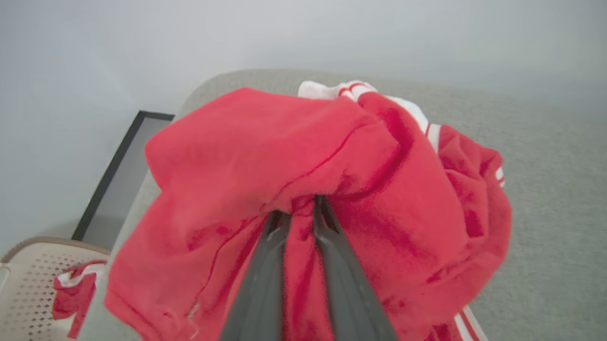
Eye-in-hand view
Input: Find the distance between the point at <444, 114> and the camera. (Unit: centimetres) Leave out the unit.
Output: 26.9
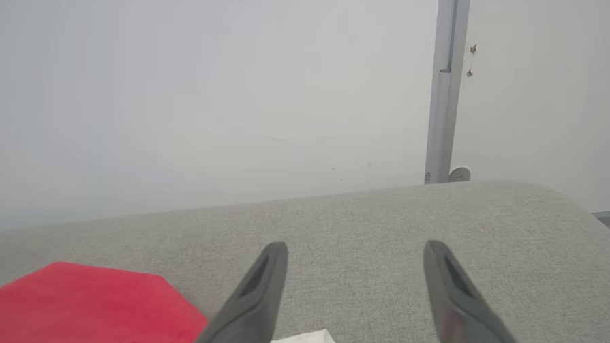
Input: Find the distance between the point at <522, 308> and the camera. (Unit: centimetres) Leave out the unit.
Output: 24.5
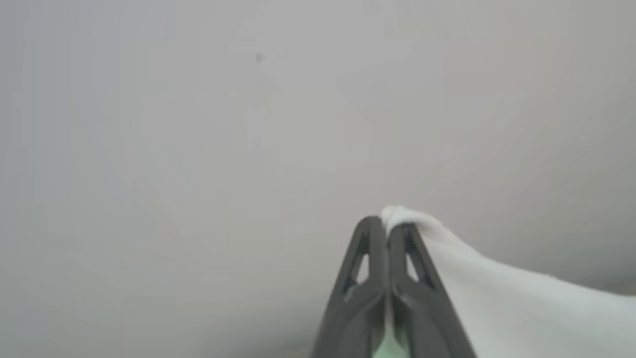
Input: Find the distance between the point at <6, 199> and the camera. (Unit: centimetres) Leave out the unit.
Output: 51.1
